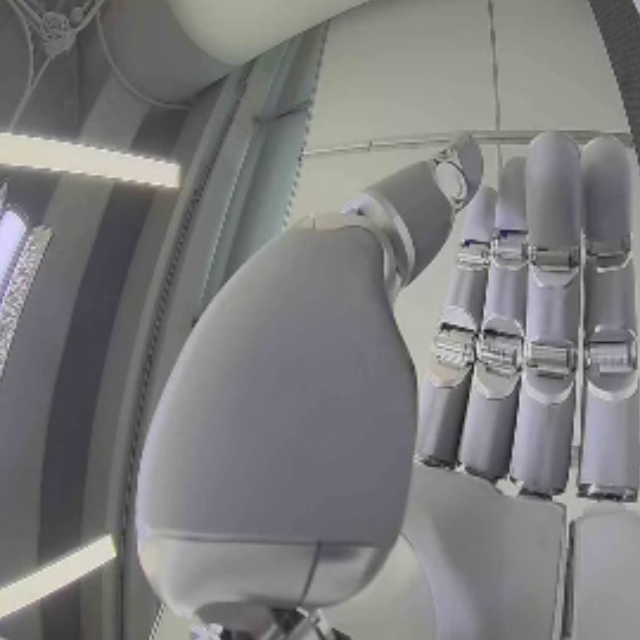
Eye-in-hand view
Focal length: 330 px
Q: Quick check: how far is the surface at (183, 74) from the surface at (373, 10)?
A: About 3.6ft
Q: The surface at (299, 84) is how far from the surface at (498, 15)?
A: About 4.2ft
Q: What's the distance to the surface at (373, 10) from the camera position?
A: About 4.8ft
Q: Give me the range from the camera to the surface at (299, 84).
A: About 6.2ft
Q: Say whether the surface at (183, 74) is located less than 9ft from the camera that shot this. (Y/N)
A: Y
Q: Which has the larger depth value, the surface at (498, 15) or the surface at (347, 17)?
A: The surface at (347, 17)
